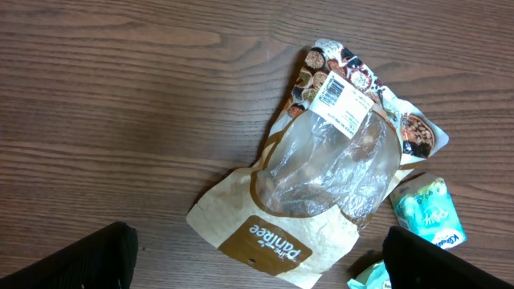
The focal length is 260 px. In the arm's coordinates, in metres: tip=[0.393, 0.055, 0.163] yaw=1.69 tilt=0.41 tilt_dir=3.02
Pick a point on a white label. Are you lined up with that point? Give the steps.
White label: pixel (341, 104)
Where the gripper would land: (240, 170)
Offset right in the image ≈ 0.082 m
Offset up in the image ≈ 0.061 m
Image right, in the arm's axes = (cos(yaw), sin(yaw)) = (cos(1.69), sin(1.69)) = (-0.119, 0.993)
Image up, in the arm's axes = (-sin(yaw), cos(yaw)) = (-0.993, -0.119)
Move = offset right × image right + offset up × image up = 0.082 × (-0.119, 0.993) + 0.061 × (-0.993, -0.119) = (-0.070, 0.074) m
Target = tip + move = (0.393, 0.055) + (-0.070, 0.074) = (0.323, 0.129) m
Length of the move = √((-0.070)² + 0.074²) = 0.102 m
Lined up (within 0.02 m)? 0.102 ≥ 0.02, so no
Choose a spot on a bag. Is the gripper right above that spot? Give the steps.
Bag: pixel (283, 215)
Where the gripper would land: (240, 170)
Offset right in the image ≈ 0.035 m
Offset up in the image ≈ -0.032 m
Image right, in the arm's axes = (cos(yaw), sin(yaw)) = (cos(1.69), sin(1.69)) = (-0.119, 0.993)
Image up, in the arm's axes = (-sin(yaw), cos(yaw)) = (-0.993, -0.119)
Move = offset right × image right + offset up × image up = 0.035 × (-0.119, 0.993) + (-0.032) × (-0.993, -0.119) = (0.028, 0.039) m
Target = tip + move = (0.393, 0.055) + (0.028, 0.039) = (0.421, 0.094) m
Length of the move = √(0.028² + 0.039²) = 0.048 m
Lined up (within 0.02 m)? 0.048 ≥ 0.02, so no
